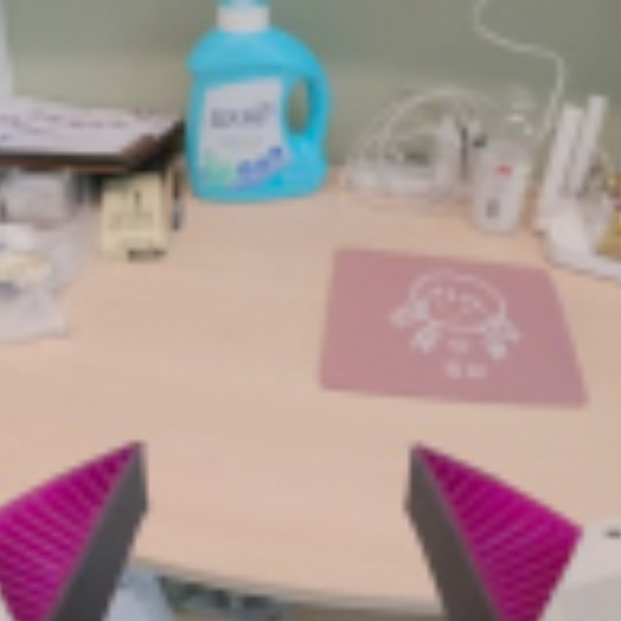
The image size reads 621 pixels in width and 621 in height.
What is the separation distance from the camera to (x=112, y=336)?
0.523m

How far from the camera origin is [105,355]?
1.652ft

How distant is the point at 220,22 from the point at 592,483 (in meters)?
0.607

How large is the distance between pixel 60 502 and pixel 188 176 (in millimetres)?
684

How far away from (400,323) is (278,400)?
0.154 meters

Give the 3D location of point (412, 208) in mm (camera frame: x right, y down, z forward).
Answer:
(137, -133, 726)

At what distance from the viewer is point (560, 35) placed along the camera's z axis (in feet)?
2.051

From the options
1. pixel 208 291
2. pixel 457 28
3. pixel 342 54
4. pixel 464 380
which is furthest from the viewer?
pixel 342 54

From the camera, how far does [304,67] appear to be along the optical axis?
61.5 cm

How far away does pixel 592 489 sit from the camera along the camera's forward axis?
0.418m

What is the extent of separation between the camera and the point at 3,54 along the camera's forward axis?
70.0 cm

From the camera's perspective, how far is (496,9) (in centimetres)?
61.8

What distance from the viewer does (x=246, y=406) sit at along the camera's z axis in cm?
47.5

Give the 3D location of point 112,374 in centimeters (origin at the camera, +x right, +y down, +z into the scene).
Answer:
(-18.0, 6.1, 48.9)

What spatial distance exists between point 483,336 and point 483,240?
0.176 m

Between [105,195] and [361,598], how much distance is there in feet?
1.746

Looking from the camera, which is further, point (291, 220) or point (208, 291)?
point (291, 220)

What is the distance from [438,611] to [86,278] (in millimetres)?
481

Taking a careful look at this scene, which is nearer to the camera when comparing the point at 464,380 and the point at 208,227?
the point at 464,380

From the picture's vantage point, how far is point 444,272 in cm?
62.5

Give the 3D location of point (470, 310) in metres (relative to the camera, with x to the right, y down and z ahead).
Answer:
(0.170, 0.002, 0.579)

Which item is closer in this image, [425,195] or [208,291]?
[208,291]

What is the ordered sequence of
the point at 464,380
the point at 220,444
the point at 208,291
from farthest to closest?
the point at 208,291 > the point at 464,380 > the point at 220,444
